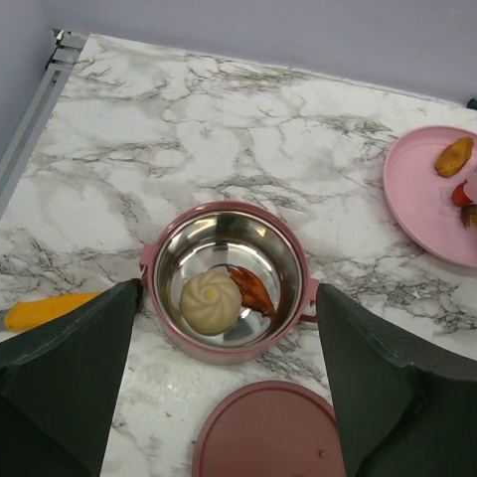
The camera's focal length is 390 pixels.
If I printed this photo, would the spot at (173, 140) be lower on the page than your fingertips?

no

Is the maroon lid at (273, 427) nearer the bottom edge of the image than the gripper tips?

yes

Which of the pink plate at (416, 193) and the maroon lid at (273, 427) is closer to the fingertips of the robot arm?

the maroon lid

